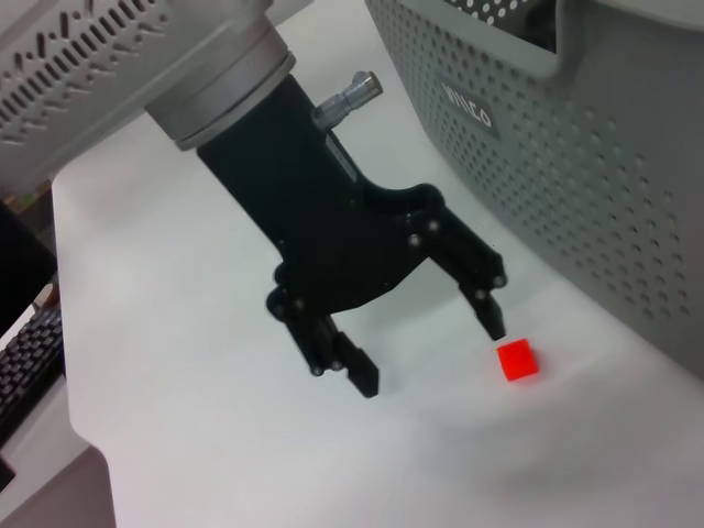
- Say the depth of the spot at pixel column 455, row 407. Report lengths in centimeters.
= 33.1
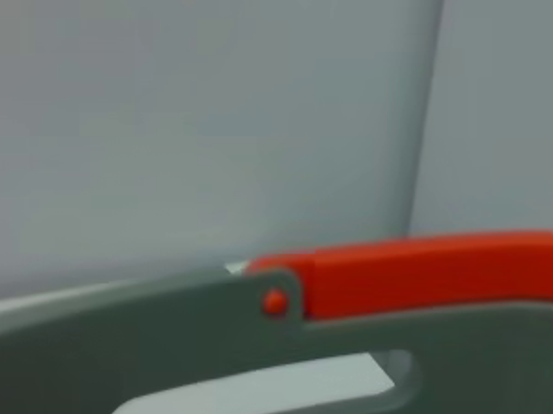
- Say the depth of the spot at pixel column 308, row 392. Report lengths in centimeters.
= 60.6
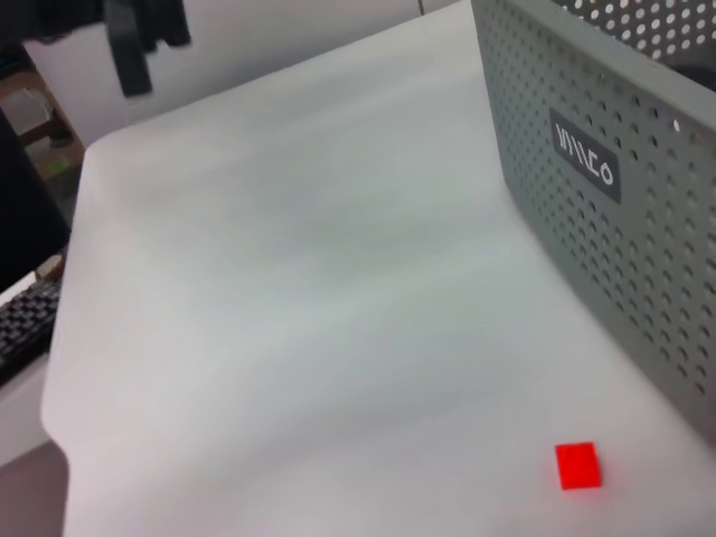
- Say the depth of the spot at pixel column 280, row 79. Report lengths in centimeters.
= 67.3
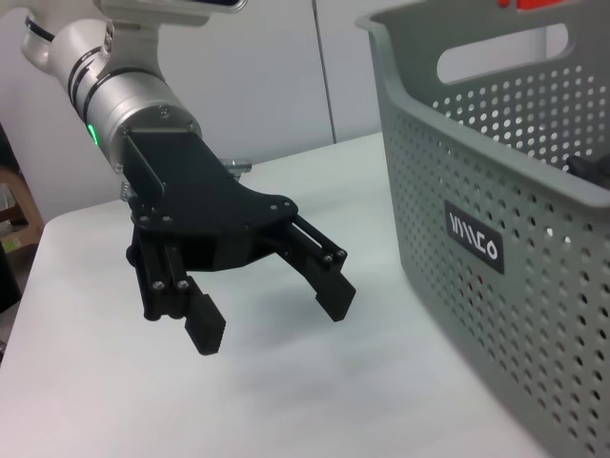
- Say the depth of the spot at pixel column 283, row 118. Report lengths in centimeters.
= 74.1
